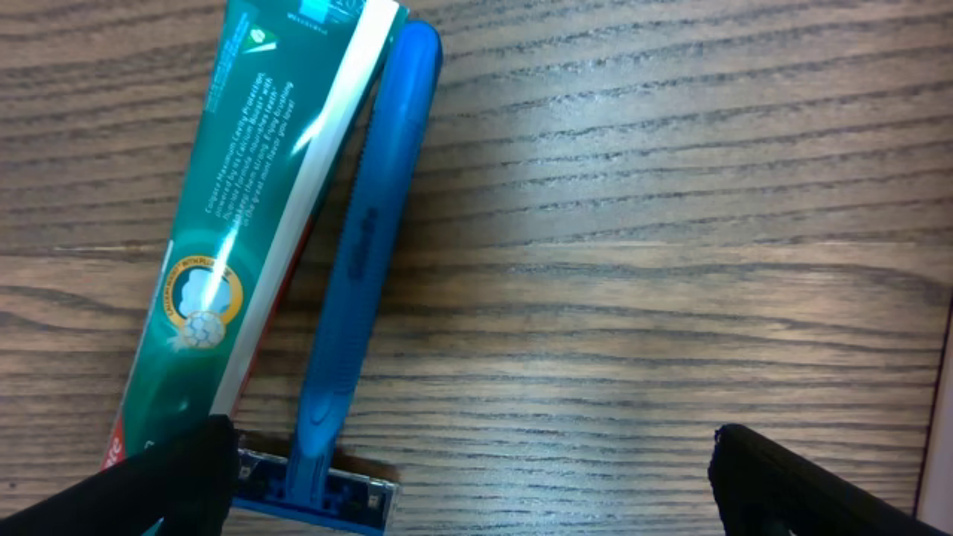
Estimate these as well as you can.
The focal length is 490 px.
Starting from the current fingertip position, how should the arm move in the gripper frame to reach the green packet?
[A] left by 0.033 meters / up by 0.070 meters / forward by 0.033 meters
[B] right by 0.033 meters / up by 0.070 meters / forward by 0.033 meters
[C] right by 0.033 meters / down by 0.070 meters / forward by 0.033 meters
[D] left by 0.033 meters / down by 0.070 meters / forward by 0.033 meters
[A] left by 0.033 meters / up by 0.070 meters / forward by 0.033 meters
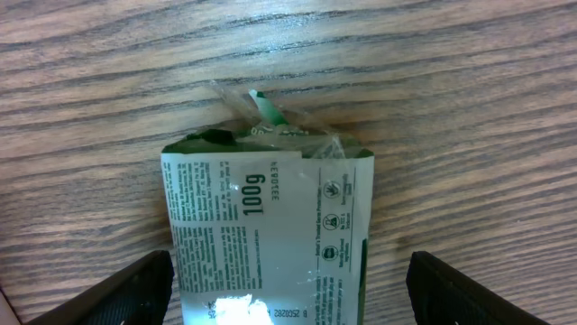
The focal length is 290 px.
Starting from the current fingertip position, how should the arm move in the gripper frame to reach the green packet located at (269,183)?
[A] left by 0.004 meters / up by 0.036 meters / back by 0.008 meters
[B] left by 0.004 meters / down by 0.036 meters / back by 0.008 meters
[A] left by 0.004 meters / up by 0.036 meters / back by 0.008 meters
